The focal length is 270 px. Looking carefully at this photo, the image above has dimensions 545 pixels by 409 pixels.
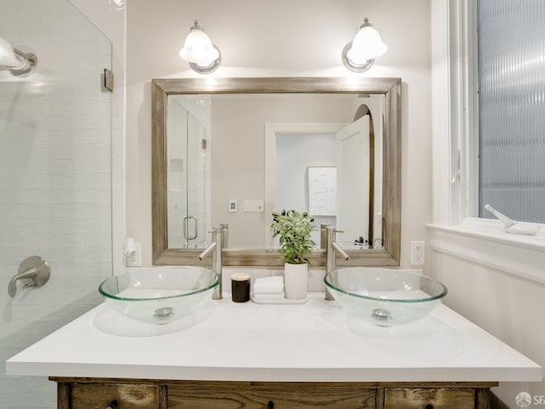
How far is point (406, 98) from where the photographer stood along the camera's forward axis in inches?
50.4

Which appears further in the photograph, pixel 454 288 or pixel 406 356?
pixel 454 288

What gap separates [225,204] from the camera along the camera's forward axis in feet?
4.26

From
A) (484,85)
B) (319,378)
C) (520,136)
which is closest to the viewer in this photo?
(319,378)

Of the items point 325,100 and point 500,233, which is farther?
point 325,100

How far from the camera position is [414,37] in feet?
4.18

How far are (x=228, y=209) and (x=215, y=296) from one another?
0.39m

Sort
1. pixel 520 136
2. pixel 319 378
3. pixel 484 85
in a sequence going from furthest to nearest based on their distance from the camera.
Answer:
pixel 484 85 → pixel 520 136 → pixel 319 378

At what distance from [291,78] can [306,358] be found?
1140mm

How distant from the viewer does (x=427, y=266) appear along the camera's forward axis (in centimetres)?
128

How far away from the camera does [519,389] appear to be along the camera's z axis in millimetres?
841

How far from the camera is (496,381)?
722 mm

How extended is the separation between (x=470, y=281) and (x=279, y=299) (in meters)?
0.75

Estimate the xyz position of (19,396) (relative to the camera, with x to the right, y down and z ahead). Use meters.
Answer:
(-1.11, 0.84, 1.20)

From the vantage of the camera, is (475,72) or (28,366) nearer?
(28,366)

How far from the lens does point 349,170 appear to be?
4.17ft

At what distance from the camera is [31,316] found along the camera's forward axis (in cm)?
116

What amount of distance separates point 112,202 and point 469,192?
161 centimetres

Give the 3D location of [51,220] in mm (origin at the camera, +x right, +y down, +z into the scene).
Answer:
(-987, 70, 1218)

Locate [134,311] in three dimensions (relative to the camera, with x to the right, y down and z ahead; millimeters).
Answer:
(-451, 350, 892)

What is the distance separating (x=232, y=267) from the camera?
51.0 inches

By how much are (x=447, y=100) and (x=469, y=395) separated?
43.0 inches

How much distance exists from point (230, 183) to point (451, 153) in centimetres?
99
